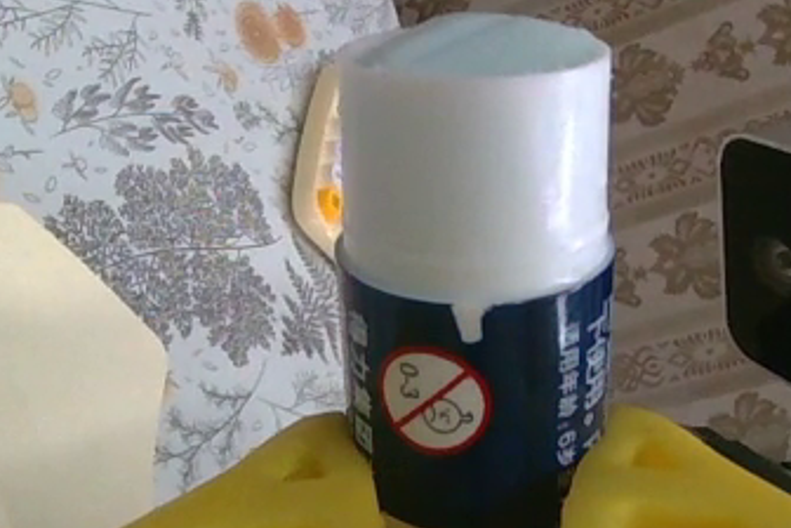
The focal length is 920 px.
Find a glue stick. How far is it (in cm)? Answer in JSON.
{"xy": [476, 253], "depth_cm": 7.1}
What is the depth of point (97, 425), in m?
0.34
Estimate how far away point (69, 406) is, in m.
0.33
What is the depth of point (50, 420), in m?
0.32
